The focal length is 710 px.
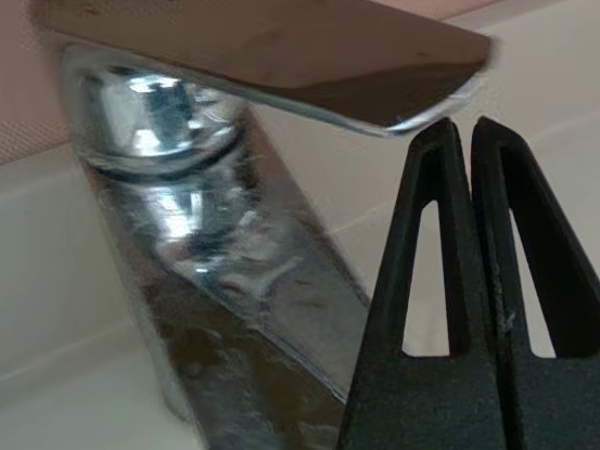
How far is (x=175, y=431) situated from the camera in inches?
10.76

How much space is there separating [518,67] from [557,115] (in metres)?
0.048

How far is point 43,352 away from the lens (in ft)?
0.958

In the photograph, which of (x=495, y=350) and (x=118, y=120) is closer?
(x=495, y=350)

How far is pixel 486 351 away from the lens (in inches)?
3.23

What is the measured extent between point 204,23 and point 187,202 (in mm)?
48

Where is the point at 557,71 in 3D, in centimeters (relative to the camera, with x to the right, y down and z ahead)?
(12.7, -7.6, 32.6)

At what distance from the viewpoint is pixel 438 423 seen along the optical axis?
75 mm

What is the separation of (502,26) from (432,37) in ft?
0.626

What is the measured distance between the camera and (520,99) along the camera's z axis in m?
0.327

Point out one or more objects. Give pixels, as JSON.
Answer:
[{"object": "chrome faucet", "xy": [228, 100]}]

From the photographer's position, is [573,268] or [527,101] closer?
[573,268]

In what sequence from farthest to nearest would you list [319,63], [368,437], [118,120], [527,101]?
1. [527,101]
2. [118,120]
3. [319,63]
4. [368,437]

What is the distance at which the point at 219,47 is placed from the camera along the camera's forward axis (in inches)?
5.13

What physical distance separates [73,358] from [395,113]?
0.224m

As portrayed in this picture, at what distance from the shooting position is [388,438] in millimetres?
74

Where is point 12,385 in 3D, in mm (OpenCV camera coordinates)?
(-108, 61, 290)

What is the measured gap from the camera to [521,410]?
0.074m
